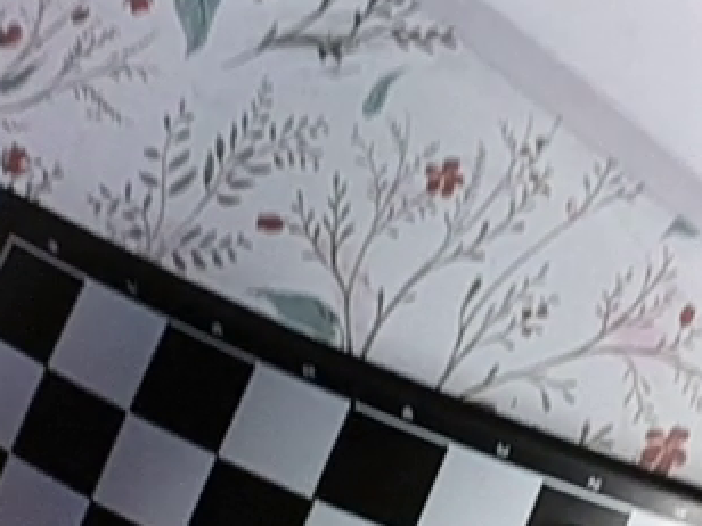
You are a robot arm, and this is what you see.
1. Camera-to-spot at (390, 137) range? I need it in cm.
Roughly 27.2 cm.
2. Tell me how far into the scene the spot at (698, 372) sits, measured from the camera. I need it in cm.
Roughly 25.3 cm.
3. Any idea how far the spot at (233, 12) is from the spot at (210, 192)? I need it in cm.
Roughly 7.1 cm.
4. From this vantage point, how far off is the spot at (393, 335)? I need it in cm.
Roughly 25.9 cm.
